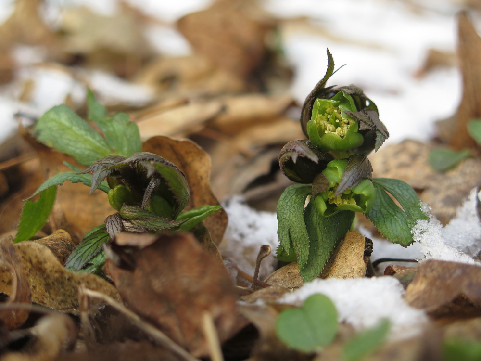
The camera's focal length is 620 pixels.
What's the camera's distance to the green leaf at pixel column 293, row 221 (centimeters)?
Approx. 24.3 centimeters
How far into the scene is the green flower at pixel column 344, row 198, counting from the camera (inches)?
Approx. 9.6 inches
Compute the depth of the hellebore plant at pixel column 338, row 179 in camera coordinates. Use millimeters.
Approx. 236 millimeters
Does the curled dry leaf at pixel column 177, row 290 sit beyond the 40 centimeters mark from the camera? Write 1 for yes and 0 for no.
0
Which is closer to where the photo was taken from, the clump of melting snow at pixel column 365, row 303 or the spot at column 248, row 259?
The clump of melting snow at pixel column 365, row 303
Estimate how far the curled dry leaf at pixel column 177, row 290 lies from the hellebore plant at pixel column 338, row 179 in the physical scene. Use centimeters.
Approx. 7.4 centimeters
